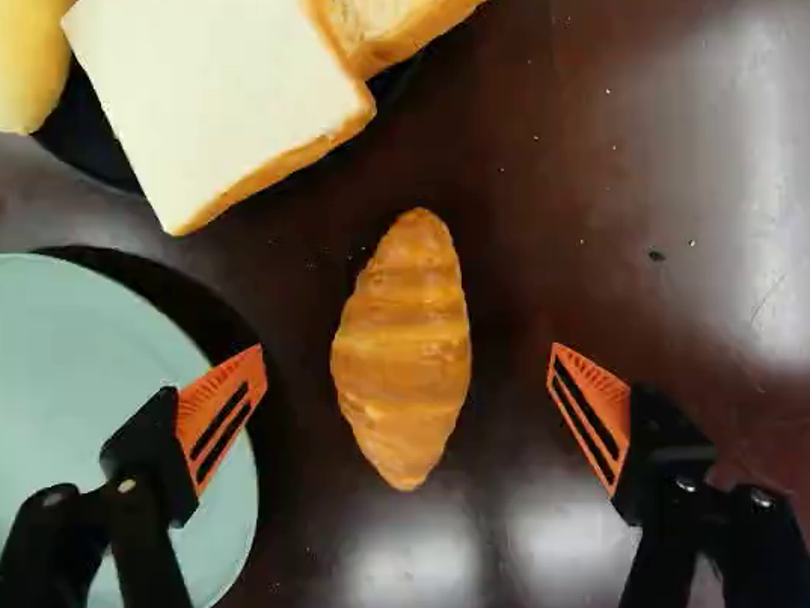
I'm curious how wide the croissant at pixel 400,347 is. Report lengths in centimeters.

6.3 cm

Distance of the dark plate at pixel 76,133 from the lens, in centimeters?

18.4 cm

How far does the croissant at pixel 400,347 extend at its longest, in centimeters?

13.7 cm

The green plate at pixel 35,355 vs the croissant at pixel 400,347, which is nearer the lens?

The croissant

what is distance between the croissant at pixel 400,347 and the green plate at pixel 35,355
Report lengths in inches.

9.2 in

